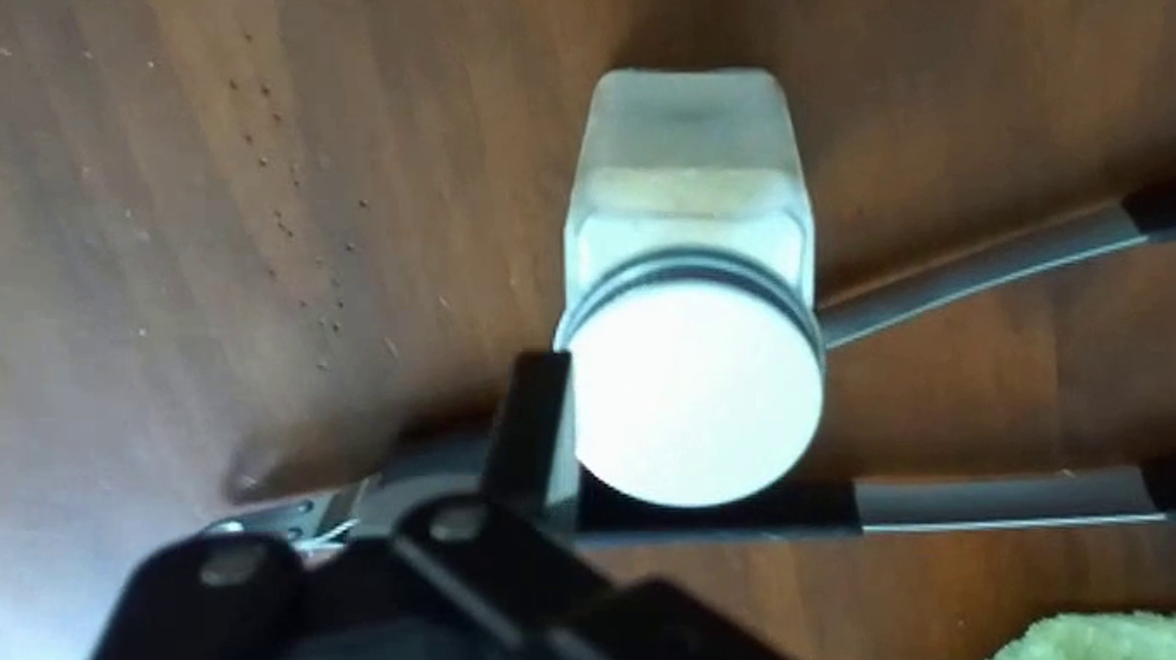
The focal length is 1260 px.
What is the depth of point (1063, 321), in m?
0.313
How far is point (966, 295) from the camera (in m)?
0.309
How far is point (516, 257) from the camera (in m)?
0.305
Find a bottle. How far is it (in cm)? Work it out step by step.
Position in the image: (685, 324)
Edge pixels: (565, 290), (812, 286)
Size in pixels = √((812 − 565)² + (290 − 286)²) = 247 px
Real size ≈ 4.1 cm
Depth = focal length × real size ÷ size in pixels = 1260 × 4.1 ÷ 247 = 20.9 cm
